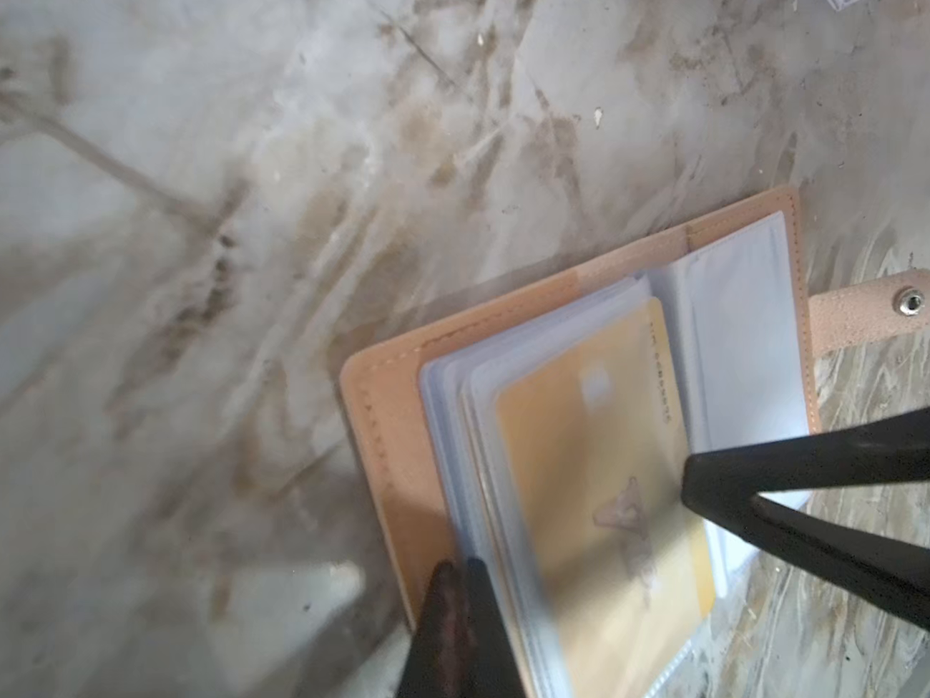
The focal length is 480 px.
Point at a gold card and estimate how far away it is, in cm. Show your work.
Position in the image: (593, 437)
Edge pixels: (575, 345), (649, 688)
Apparent size = √((649 - 575)² + (688 - 345)²) = 351 px
Actual size ≈ 8.3 cm
Distance from the camera = focal length · actual size / apparent size = 480 · 8.3 / 351 = 11.4 cm
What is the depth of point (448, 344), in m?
0.097
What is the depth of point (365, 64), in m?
0.089
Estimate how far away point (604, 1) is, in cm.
11.9
